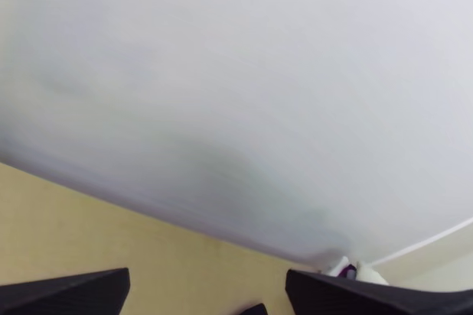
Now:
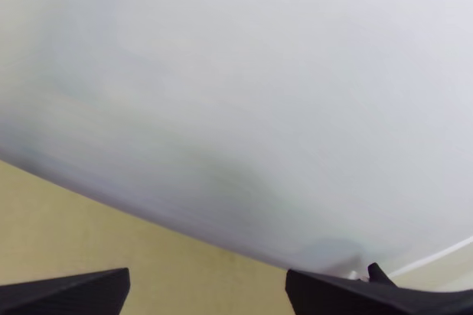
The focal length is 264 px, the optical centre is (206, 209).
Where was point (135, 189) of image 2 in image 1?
[117, 177]
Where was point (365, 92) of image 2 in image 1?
[356, 72]
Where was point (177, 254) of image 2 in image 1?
[162, 244]
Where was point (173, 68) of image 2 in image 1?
[153, 48]
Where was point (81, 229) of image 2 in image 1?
[60, 221]
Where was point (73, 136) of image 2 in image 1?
[50, 124]
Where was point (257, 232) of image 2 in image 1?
[244, 219]
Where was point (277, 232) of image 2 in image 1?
[264, 219]
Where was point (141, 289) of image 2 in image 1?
hidden
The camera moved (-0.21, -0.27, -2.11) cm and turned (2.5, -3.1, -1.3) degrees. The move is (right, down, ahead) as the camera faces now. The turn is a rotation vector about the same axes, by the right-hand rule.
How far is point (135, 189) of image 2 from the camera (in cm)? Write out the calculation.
Same point in image 1: (117, 177)
Lens distortion: too large to triangulate
Depth: about 52.8 cm
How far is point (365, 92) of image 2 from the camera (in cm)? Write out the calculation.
Same point in image 1: (356, 72)
Lens distortion: too large to triangulate
Depth: about 30.3 cm
